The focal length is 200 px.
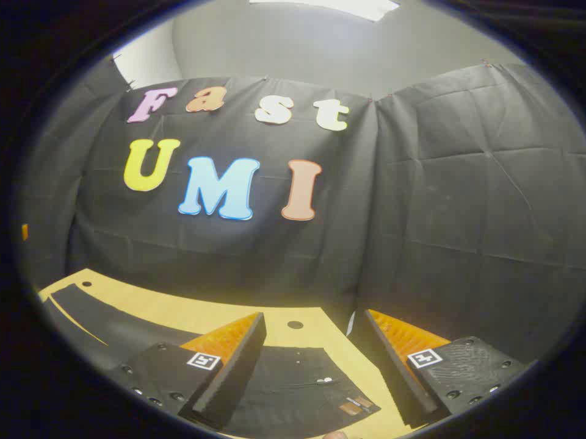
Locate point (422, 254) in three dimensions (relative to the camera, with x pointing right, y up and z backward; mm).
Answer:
(420, -121, -550)

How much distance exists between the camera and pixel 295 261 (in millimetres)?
737

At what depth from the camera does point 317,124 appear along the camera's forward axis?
739 mm

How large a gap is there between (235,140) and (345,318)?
93.0cm

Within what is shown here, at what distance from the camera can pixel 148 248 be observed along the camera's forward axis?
585mm

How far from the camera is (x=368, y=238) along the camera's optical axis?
0.733m

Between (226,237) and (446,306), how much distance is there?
778 mm

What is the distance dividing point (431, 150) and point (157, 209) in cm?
97.2

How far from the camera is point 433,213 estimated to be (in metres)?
0.534

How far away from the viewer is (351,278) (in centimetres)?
74.7

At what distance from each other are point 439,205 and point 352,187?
33.9cm

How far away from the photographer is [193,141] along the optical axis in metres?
0.628

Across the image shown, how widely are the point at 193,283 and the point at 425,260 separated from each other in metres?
0.806

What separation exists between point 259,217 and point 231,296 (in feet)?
1.133

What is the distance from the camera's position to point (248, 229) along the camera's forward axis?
69.0 cm

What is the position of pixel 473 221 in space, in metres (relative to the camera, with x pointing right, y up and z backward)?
(0.516, 0.013, -0.408)

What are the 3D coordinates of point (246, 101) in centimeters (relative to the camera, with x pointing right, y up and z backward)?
(-19.3, 54.1, -66.4)

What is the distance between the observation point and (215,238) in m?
0.660
